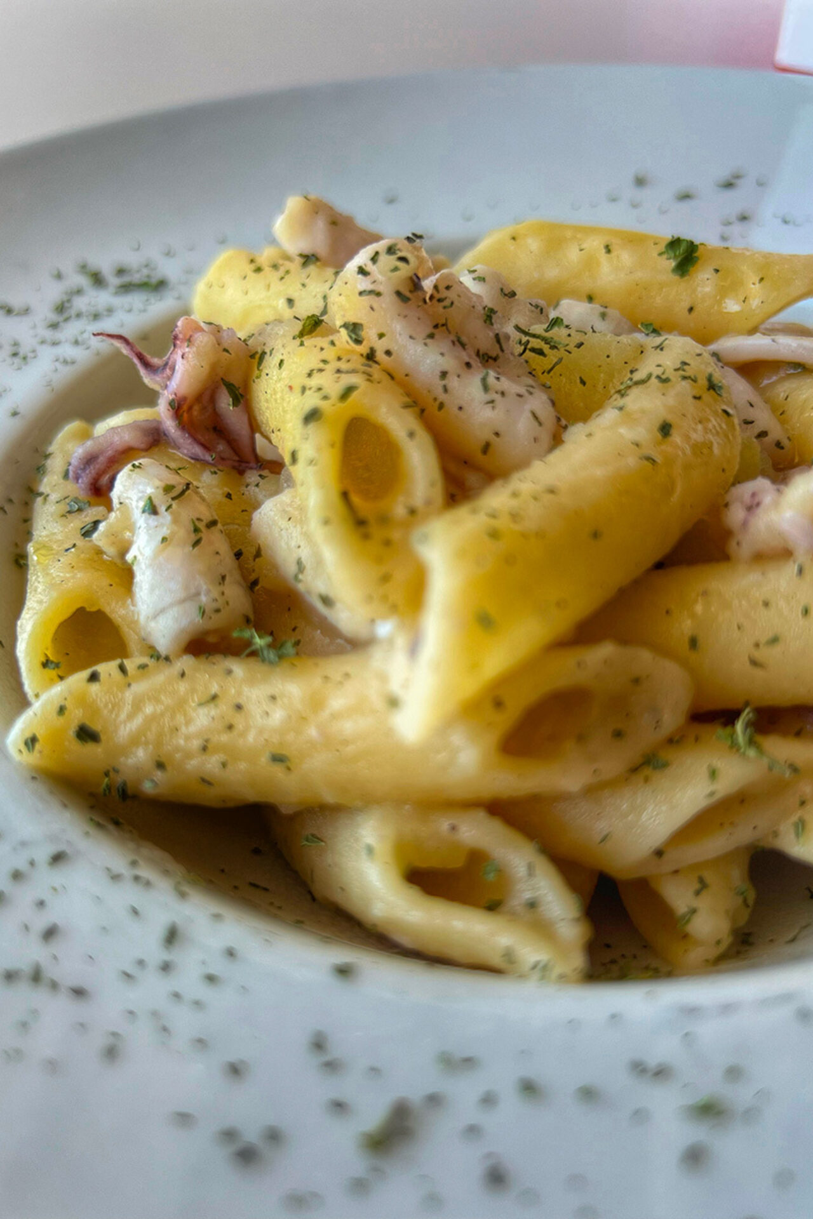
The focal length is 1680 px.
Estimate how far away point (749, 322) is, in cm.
15.9
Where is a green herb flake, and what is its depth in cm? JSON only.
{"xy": [751, 744], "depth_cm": 12.8}
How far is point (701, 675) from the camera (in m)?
0.13
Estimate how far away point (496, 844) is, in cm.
12.8
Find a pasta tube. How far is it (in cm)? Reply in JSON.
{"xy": [346, 727], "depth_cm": 12.6}
